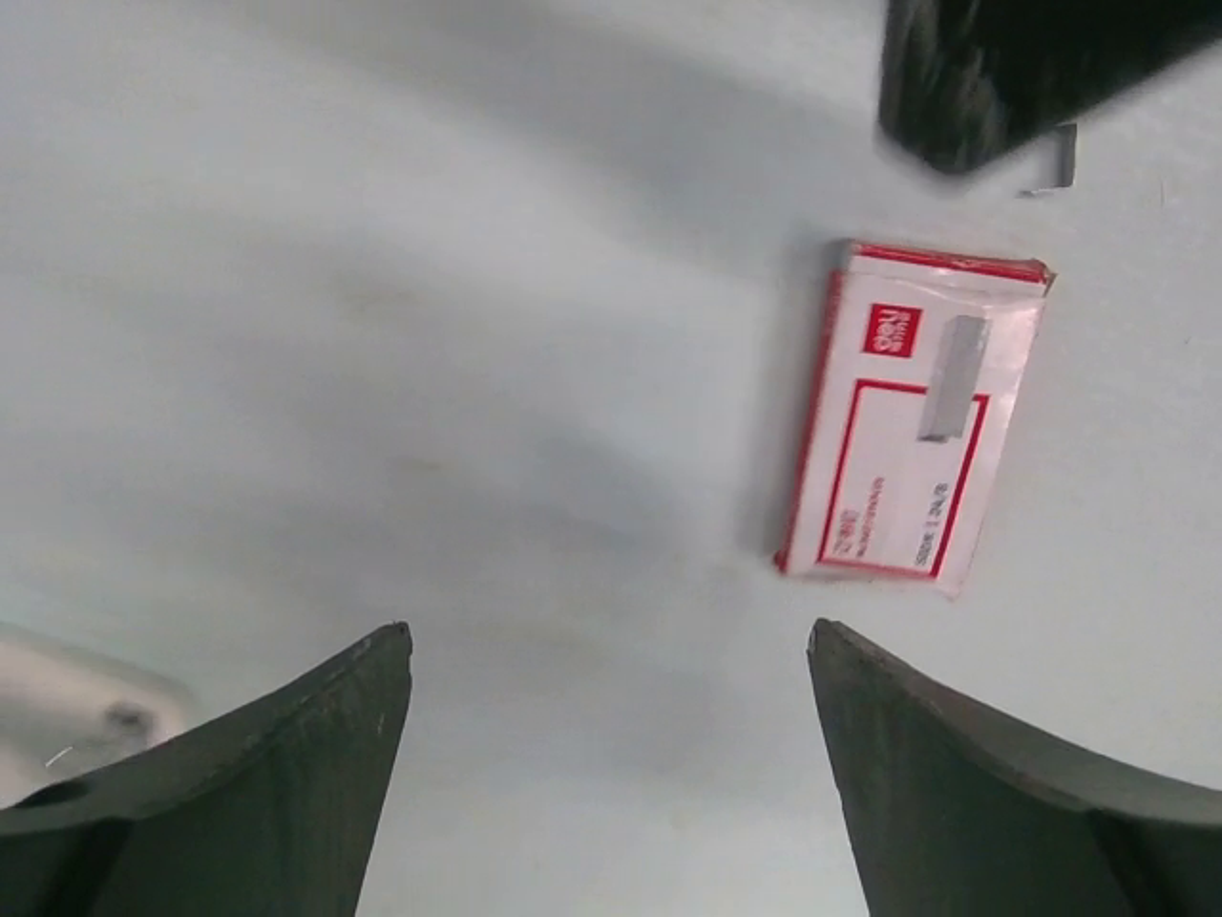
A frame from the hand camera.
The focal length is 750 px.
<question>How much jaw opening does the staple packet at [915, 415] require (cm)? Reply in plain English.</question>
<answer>The staple packet at [915, 415] is roughly 4.3 cm across.</answer>
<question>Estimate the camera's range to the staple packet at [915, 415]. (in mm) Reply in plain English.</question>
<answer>Seen from the camera, the staple packet at [915, 415] lies at a depth of 157 mm.</answer>
